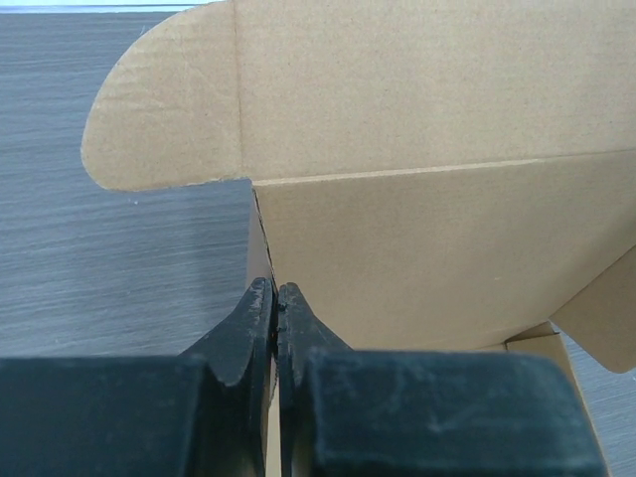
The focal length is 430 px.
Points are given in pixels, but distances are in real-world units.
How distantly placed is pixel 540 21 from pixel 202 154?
128mm

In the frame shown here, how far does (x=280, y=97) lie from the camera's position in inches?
5.32

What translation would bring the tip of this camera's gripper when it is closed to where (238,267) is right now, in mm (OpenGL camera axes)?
(-55, -7, -229)

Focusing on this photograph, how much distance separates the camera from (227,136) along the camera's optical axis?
133mm

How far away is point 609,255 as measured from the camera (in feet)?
0.894

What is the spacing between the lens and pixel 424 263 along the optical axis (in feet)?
0.724

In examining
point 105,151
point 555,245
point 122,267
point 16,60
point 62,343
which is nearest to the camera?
point 105,151

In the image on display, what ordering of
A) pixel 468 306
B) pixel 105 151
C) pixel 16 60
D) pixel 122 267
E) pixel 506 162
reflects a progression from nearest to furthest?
1. pixel 105 151
2. pixel 506 162
3. pixel 468 306
4. pixel 122 267
5. pixel 16 60

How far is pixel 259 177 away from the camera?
0.467 ft

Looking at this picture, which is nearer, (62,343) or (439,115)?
(439,115)

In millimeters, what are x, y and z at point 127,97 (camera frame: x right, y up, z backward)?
(-55, 41, -119)

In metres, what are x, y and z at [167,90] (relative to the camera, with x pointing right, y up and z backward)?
(-0.044, 0.043, -0.122)

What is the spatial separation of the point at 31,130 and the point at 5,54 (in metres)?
0.094

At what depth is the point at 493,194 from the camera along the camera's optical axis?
0.188 meters

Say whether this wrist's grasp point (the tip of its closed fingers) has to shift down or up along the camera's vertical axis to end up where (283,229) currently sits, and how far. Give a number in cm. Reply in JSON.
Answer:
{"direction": "up", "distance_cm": 2.2}

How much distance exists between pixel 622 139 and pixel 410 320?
14.4cm

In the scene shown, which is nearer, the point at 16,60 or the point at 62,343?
the point at 62,343

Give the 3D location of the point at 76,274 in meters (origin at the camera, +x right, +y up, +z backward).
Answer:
(-0.202, -0.030, -0.340)

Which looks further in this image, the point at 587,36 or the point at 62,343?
the point at 62,343

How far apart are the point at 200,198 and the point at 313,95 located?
0.274 meters

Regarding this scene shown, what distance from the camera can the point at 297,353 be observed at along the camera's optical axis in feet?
0.275

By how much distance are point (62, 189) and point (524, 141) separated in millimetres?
360

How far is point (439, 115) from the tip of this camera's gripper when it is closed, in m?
0.087

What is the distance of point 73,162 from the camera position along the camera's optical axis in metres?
0.373

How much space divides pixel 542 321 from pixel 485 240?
0.554 feet

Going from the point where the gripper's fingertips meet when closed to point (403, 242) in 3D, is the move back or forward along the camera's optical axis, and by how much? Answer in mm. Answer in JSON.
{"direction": "forward", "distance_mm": 53}

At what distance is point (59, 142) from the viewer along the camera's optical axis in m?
0.376
